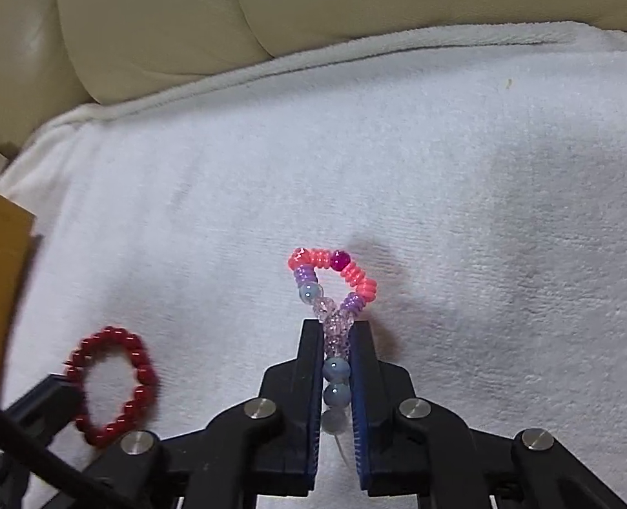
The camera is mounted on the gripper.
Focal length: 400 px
Please identify which of the point at x=46, y=32 and the point at x=268, y=270 is nearest the camera.
[1] the point at x=268, y=270
[2] the point at x=46, y=32
1
Which sits in front relative to the camera, the point at x=138, y=319 or the point at x=127, y=6?
[1] the point at x=138, y=319
[2] the point at x=127, y=6
1
How far into the scene is the point at x=423, y=213, counting from the camera?
[1] 4.6 cm
[2] 15.8 cm
[3] 8.5 cm
2
